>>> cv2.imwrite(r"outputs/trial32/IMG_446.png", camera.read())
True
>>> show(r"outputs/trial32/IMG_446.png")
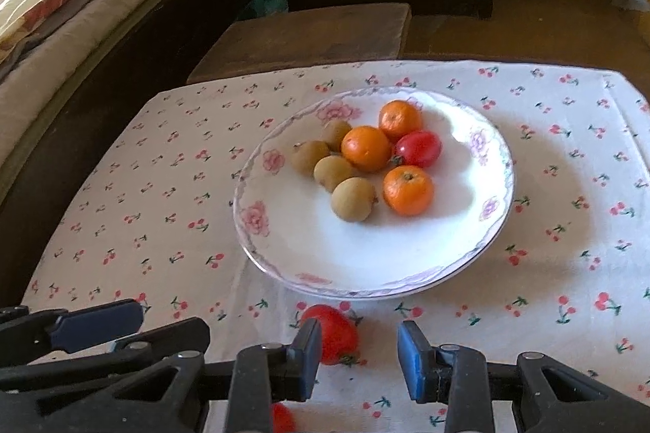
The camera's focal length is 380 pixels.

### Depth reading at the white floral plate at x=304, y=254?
Approx. 242 mm.

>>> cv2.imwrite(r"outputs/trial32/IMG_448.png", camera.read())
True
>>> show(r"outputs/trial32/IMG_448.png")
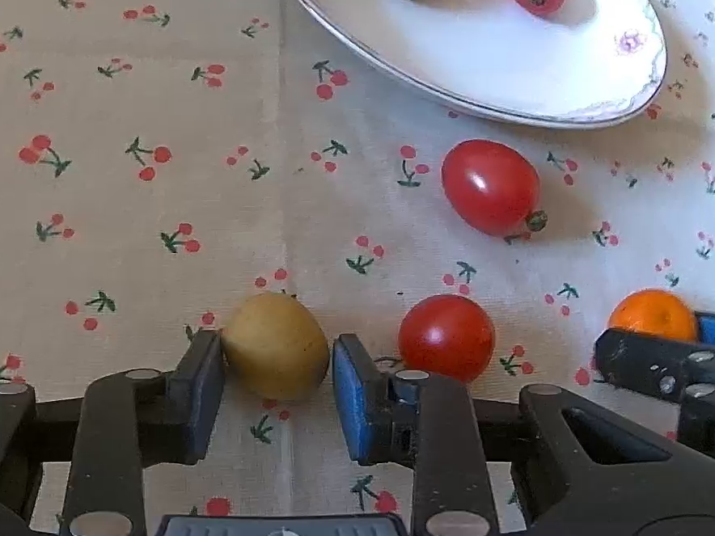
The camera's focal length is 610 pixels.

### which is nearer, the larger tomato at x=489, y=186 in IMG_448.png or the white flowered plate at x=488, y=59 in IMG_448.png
The larger tomato.

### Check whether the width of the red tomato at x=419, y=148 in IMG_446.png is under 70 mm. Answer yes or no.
Yes.

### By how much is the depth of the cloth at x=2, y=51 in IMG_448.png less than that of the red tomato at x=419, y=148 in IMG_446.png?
34 mm.

